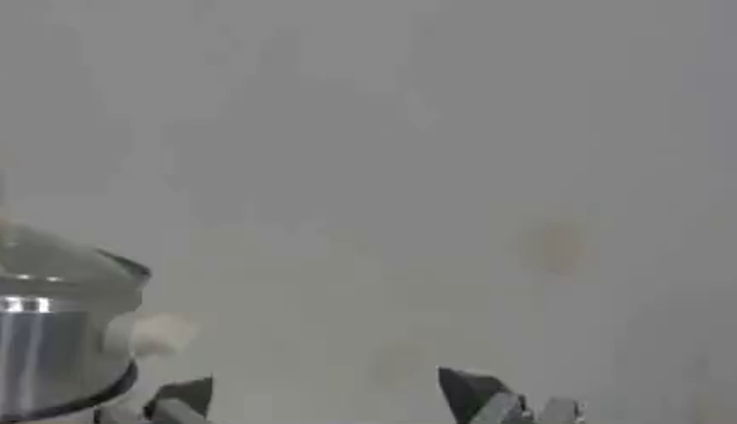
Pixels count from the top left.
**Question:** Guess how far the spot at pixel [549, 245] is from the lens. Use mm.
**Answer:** Depth: 680 mm.

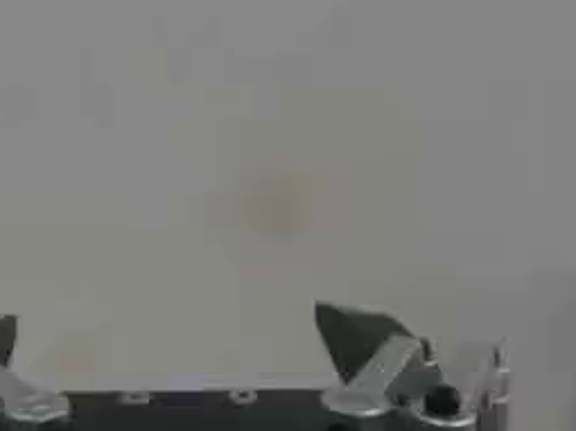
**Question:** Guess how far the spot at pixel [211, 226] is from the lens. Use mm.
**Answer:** Depth: 683 mm.

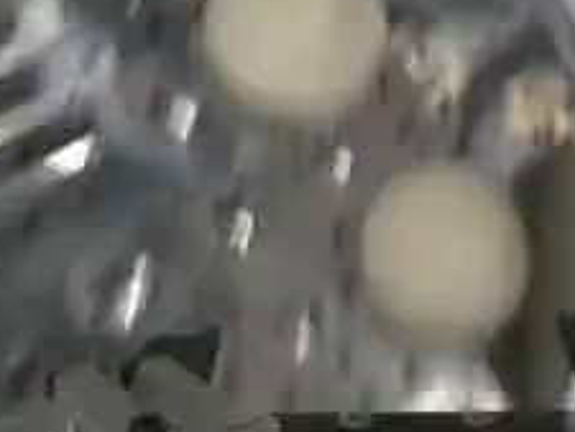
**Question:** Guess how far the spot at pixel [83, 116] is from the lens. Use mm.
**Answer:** Depth: 330 mm.

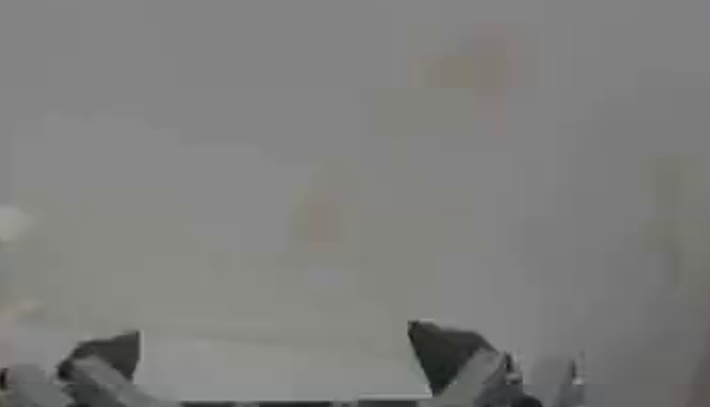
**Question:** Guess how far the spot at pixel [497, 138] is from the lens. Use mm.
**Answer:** Depth: 741 mm.

